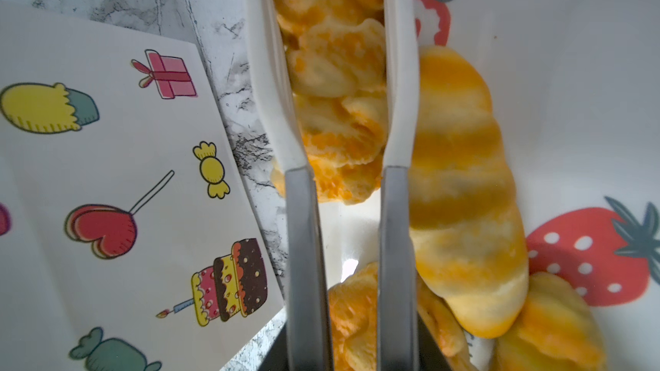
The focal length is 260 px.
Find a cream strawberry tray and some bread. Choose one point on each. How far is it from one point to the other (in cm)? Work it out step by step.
Cream strawberry tray: at (597, 37), depth ≈ 10.7 cm
Bread: at (467, 233), depth ≈ 10.7 cm
Difference across the image ≈ 9.4 cm
Depth difference = 10.7 - 10.7 = 0.0 cm
Total distance = √(difference across the image² + depth difference²) = √(9.4² + 0.0²) = 9.4 cm
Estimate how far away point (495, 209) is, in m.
0.106
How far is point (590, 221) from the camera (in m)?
0.119
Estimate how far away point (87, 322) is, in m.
0.120
